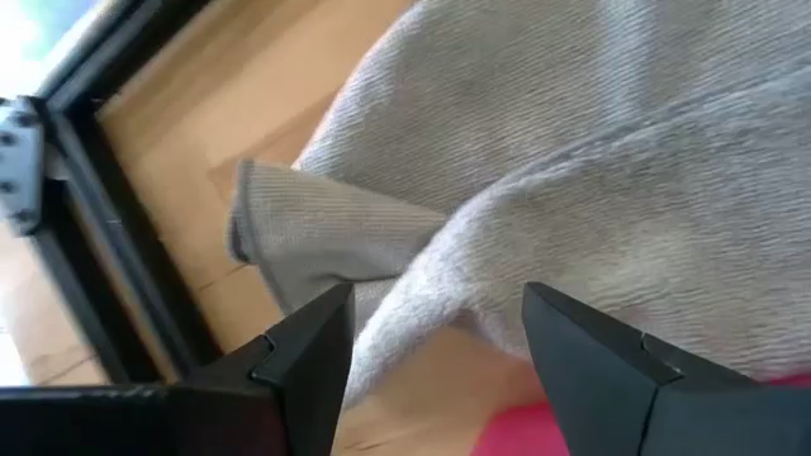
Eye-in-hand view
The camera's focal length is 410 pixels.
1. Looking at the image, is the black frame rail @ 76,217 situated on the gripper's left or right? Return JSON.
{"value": "left"}
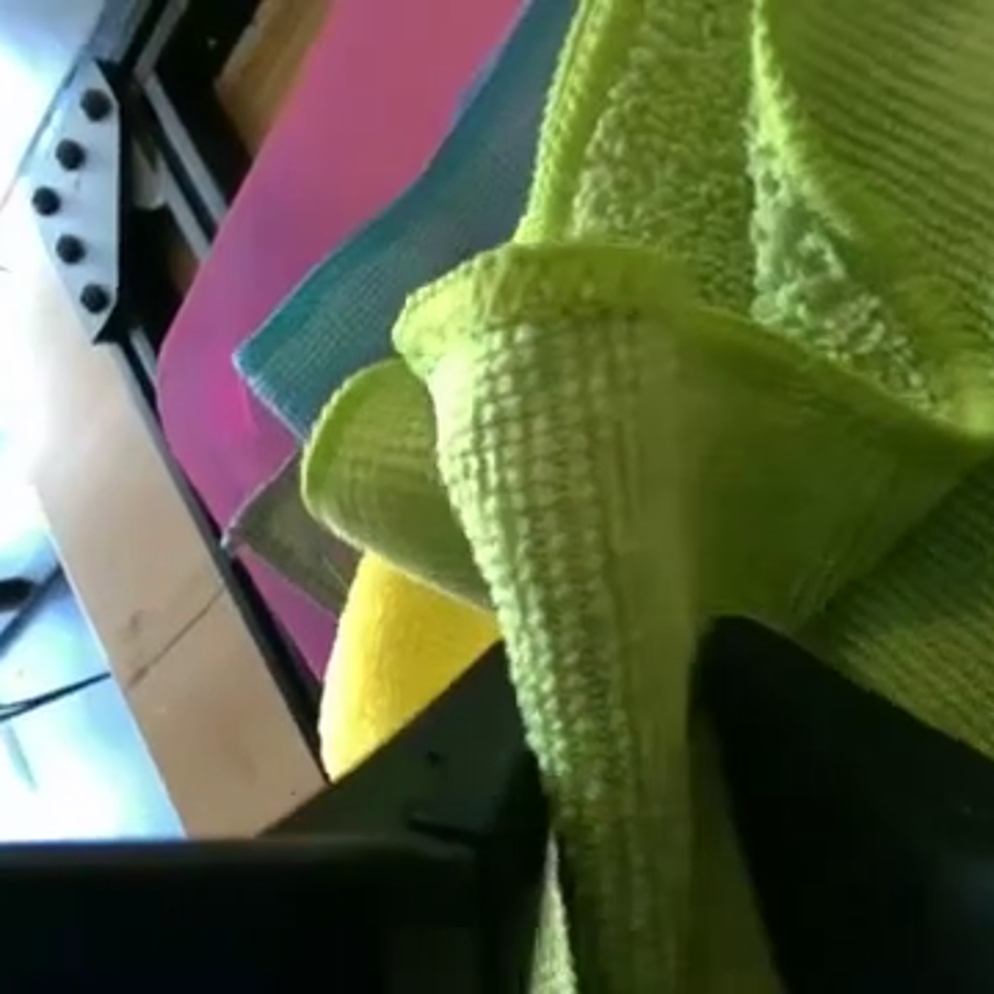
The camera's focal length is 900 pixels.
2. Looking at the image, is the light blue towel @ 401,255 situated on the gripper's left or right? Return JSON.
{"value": "left"}
